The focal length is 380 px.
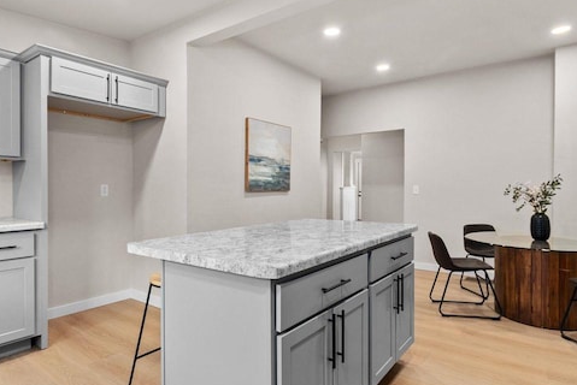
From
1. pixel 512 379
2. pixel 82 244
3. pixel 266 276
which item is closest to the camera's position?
pixel 266 276

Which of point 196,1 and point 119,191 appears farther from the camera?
point 119,191

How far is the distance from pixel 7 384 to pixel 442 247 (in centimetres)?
344

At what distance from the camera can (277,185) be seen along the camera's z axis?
15.0ft

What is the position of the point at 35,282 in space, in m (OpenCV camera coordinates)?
(-1.89, 0.67, 2.80)

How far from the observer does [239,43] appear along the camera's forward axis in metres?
4.04

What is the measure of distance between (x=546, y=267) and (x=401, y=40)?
259cm

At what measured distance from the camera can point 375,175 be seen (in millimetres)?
6577

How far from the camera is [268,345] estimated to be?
1350 mm

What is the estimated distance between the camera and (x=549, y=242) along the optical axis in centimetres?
353

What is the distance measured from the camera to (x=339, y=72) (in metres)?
5.23

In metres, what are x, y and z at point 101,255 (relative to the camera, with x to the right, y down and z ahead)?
(-1.92, 0.65, 3.85)

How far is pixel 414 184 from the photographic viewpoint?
221 inches

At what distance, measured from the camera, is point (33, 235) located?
9.10 feet

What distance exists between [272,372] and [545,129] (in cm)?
473

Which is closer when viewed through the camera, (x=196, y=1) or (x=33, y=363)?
(x=33, y=363)

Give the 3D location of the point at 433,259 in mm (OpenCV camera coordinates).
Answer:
(2073, 958, 5503)

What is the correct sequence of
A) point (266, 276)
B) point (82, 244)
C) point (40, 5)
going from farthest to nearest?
point (82, 244) → point (40, 5) → point (266, 276)

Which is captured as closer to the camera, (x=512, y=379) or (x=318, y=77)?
(x=512, y=379)

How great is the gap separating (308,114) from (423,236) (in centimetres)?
243

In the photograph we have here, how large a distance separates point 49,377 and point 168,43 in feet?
9.67

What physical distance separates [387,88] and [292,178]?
228 cm

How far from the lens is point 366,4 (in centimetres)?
323
